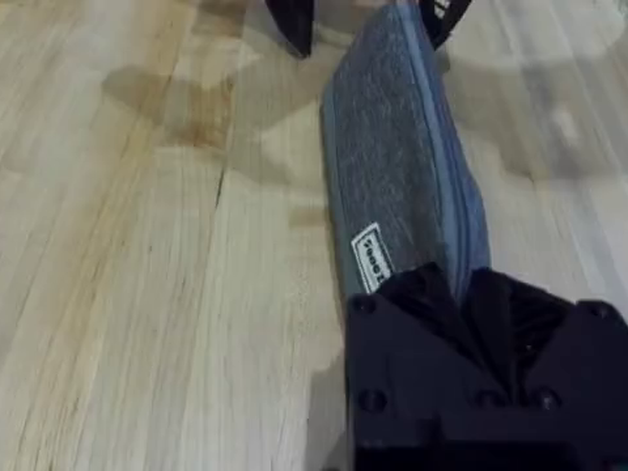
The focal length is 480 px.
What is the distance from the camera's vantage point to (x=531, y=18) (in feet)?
1.404

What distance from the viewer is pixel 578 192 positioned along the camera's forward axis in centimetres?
32.0

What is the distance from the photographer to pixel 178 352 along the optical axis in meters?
0.249

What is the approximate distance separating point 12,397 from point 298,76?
0.900ft

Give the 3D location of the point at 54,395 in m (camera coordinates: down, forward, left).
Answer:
(0.077, 0.235, 0.125)

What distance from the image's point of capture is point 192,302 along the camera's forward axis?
0.264 metres

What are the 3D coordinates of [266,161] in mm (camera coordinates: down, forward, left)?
(-49, 321, 32)

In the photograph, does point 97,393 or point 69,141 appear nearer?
point 97,393

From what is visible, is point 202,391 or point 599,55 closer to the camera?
point 202,391

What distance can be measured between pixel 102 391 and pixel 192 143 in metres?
0.166

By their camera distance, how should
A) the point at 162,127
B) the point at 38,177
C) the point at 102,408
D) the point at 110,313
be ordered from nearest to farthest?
1. the point at 102,408
2. the point at 110,313
3. the point at 38,177
4. the point at 162,127

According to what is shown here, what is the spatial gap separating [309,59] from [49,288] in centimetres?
24.7

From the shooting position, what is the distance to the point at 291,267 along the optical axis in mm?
278

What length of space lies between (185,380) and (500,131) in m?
0.274

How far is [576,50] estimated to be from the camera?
0.408 meters

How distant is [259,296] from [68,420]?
108 millimetres

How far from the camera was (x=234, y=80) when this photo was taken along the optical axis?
14.26 inches

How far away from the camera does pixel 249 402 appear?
237 mm

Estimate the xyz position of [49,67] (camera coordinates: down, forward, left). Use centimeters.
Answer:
(-12.3, 35.8, 19.3)

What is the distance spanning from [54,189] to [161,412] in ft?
0.519

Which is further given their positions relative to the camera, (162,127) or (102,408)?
(162,127)

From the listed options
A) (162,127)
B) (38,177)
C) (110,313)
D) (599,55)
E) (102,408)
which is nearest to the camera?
(102,408)

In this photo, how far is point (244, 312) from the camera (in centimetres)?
26.3
